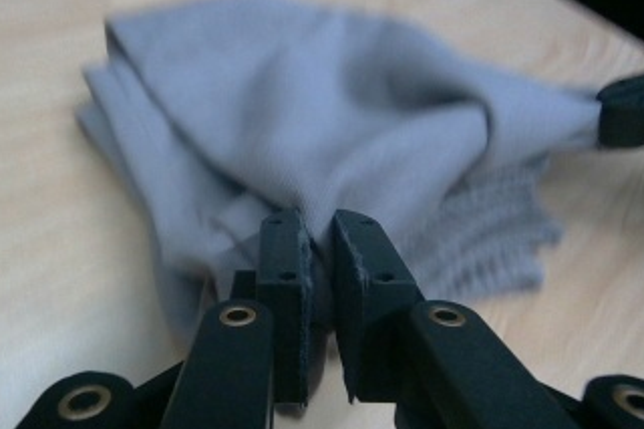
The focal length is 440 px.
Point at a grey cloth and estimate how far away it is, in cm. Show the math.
Location: (238, 67)
Opposite edges: (126, 179), (598, 111)
Apparent span = √((598 − 126)² + (179 − 111)²) = 477 px
True span ≈ 18.3 cm
Depth = focal length × true span / apparent span = 440 × 18.3 / 477 = 16.9 cm
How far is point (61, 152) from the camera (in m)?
0.186
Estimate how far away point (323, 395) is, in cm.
14.8
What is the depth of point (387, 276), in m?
0.079
